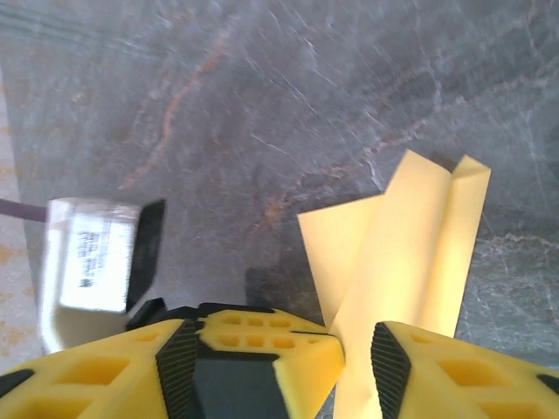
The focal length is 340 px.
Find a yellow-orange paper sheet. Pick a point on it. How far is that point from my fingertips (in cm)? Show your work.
Where the fingertips would meet: at (284, 335), depth ≈ 9.3 cm
Yellow-orange paper sheet: at (389, 255), depth ≈ 13.5 cm
Forward = object depth − fingertip depth = 13.5 − 9.3 = 4.2 cm
Right of the fingertips ≈ 4.1 cm
Down from the fingertips ≈ -1.6 cm
Total distance = √(forward² + right² + down²) = √(4.2² + 4.1² + (-1.6)²) = 6.1 cm
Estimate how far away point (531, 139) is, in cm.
10.7
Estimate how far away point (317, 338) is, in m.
0.153
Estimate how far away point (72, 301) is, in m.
0.126
